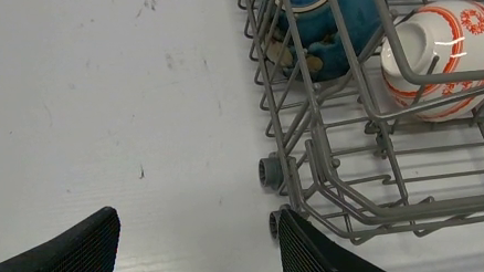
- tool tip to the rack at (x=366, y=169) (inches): 12.7
